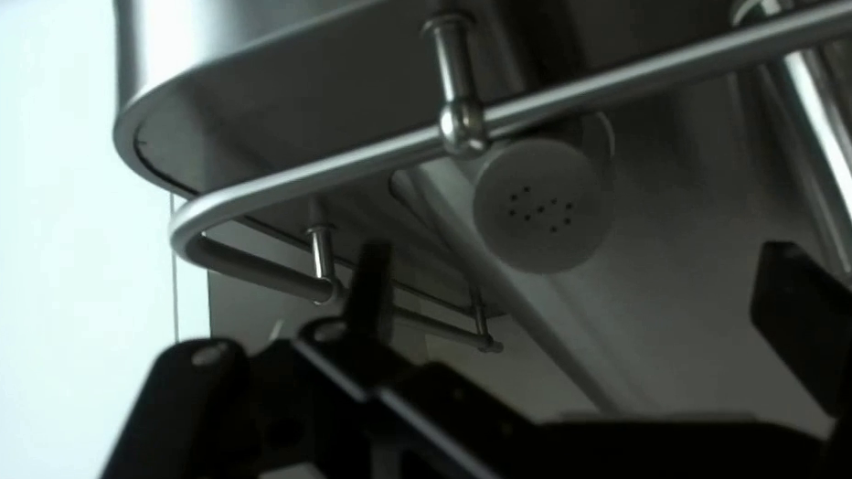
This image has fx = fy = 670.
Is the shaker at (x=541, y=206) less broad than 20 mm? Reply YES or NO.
NO
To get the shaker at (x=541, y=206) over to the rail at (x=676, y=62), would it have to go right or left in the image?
Right
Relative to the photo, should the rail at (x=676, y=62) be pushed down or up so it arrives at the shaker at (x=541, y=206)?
Down
